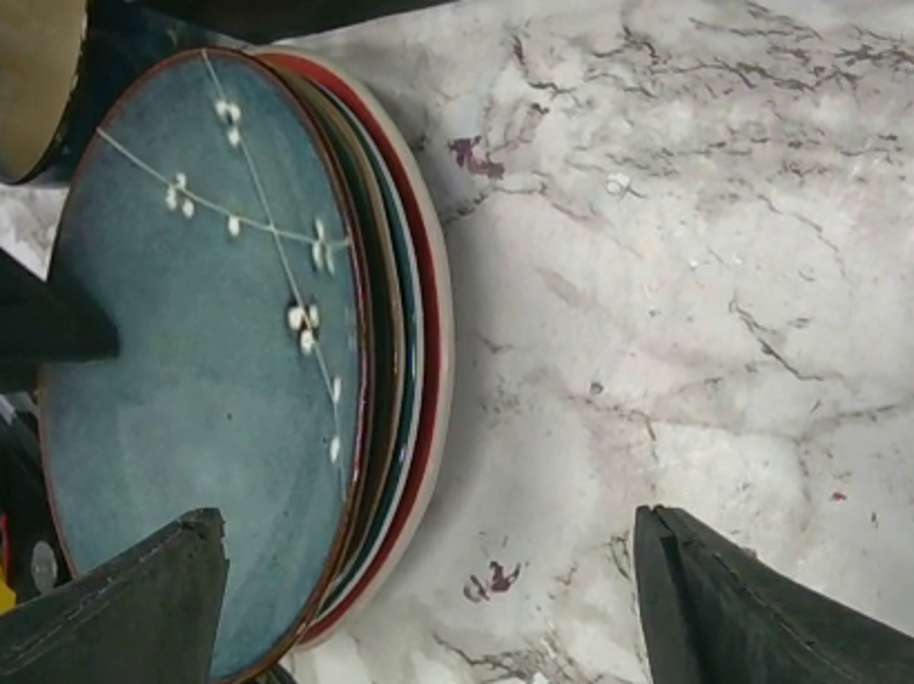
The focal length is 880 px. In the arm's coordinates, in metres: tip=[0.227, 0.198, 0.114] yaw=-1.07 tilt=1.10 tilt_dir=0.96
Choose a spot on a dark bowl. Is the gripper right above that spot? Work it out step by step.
Dark bowl: pixel (56, 43)
Going straight down, the gripper lands at: (711, 500)
Offset right in the picture ≈ -0.226 m
Offset up in the picture ≈ 0.173 m
Picture right, in the arm's axes = (cos(yaw), sin(yaw)) = (cos(-1.07), sin(-1.07)) = (0.480, -0.877)
Picture up, in the arm's axes = (-sin(yaw), cos(yaw)) = (0.877, 0.480)
Move = offset right · picture right + offset up · picture up = -0.226 · (0.480, -0.877) + 0.173 · (0.877, 0.480) = (0.043, 0.281) m
Goal = tip + move = (0.227, 0.198) + (0.043, 0.281) = (0.270, 0.479) m
Length of the move = √(0.043² + 0.281²) = 0.284 m
Lined up (within 0.02 m)? 0.284 ≥ 0.02, so no
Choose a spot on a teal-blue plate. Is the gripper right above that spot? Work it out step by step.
Teal-blue plate: pixel (206, 221)
Going straight down, the gripper lands at: (711, 500)
Offset right in the picture ≈ -0.167 m
Offset up in the picture ≈ 0.097 m
Picture right, in the arm's axes = (cos(yaw), sin(yaw)) = (cos(-1.07), sin(-1.07)) = (0.480, -0.877)
Picture up, in the arm's axes = (-sin(yaw), cos(yaw)) = (0.877, 0.480)
Move = offset right · picture right + offset up · picture up = -0.167 · (0.480, -0.877) + 0.097 · (0.877, 0.480) = (0.005, 0.193) m
Goal = tip + move = (0.227, 0.198) + (0.005, 0.193) = (0.232, 0.391) m
Length of the move = √(0.005² + 0.193²) = 0.193 m
Lined up (within 0.02 m)? 0.193 ≥ 0.02, so no
